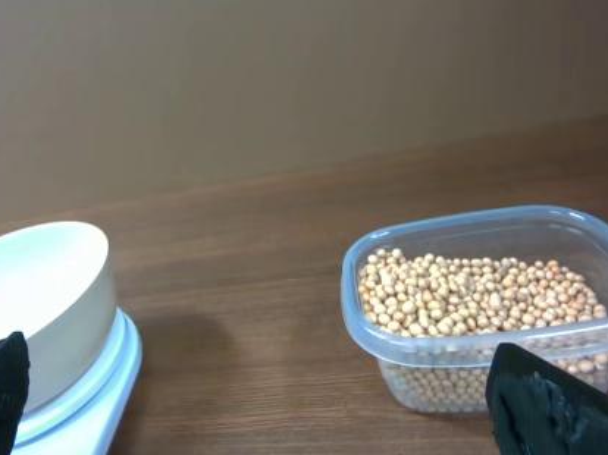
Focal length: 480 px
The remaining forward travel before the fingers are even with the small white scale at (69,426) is 0.14 meters.
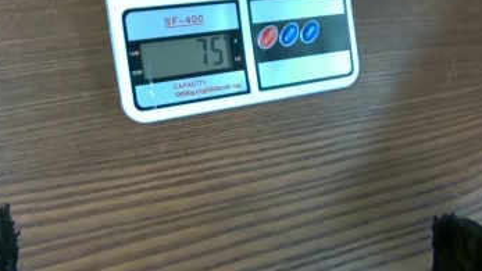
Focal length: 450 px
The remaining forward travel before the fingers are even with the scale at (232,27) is 0.18 meters.
